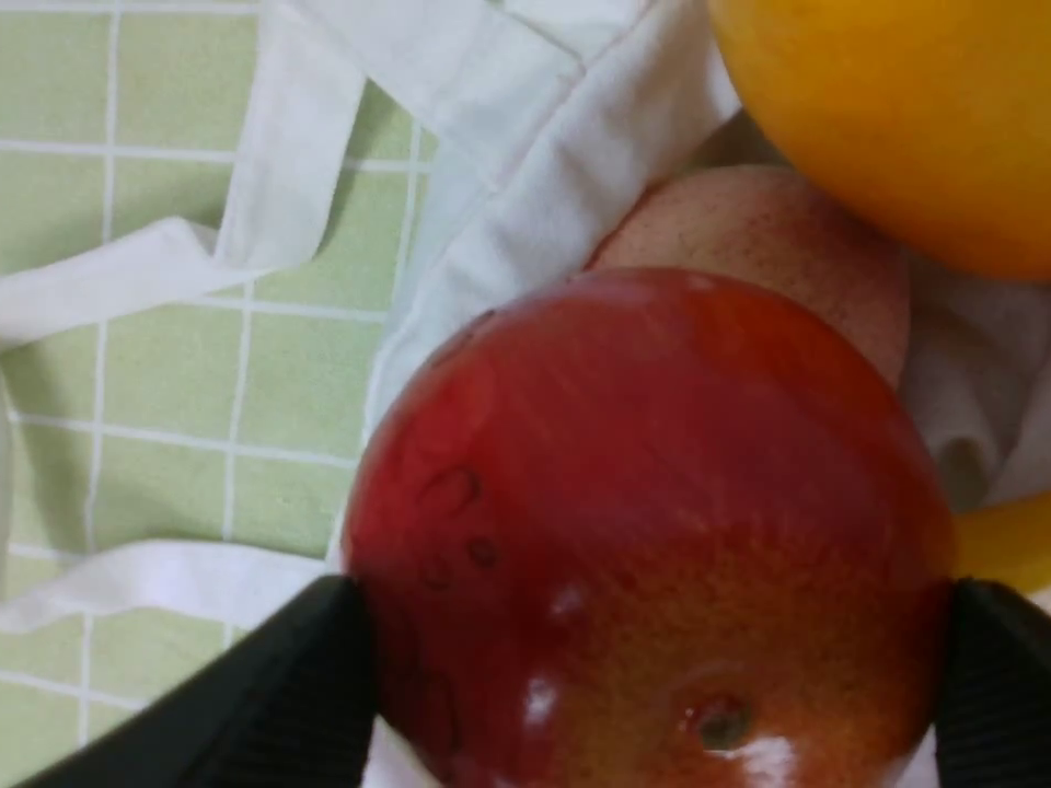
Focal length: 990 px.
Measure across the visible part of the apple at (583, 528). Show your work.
Physical span ≈ 6.7 cm
Edge pixels: (347, 528), (949, 528)
Span in the image = 949 - 347 = 602 px
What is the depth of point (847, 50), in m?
0.131
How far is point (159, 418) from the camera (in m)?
0.282
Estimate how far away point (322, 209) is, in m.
0.255
